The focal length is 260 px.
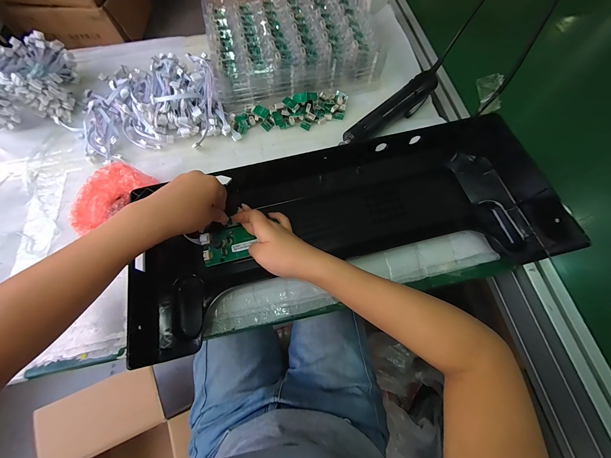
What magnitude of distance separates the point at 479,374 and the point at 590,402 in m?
0.19

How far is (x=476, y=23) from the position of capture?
35.28 inches

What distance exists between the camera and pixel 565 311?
0.33 m

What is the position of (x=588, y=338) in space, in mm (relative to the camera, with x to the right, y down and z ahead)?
(349, 135, 317)

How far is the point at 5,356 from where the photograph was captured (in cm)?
19.5

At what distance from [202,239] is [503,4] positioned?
3.911 ft

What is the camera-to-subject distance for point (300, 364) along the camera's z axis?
0.50m

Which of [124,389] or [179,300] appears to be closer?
[179,300]

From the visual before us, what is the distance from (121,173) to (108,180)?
0.03 metres

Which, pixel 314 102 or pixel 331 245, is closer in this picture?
pixel 331 245

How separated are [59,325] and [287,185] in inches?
10.93

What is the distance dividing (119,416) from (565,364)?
103.2 cm

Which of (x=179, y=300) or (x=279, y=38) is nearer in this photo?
(x=179, y=300)

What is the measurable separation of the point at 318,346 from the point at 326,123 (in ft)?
1.35

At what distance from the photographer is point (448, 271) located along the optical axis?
0.35 meters

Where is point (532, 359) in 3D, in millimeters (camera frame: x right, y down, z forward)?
(315, 181, 357)

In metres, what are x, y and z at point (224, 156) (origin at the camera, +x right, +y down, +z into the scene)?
(-0.132, -0.118, 0.416)

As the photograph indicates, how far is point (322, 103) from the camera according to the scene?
0.44m

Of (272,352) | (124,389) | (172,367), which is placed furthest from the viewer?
(172,367)

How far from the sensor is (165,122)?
417mm

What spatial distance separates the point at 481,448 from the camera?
0.20 metres

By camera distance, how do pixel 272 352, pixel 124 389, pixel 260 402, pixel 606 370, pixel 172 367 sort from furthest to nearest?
pixel 172 367, pixel 124 389, pixel 272 352, pixel 260 402, pixel 606 370

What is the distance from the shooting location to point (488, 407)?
0.709 feet
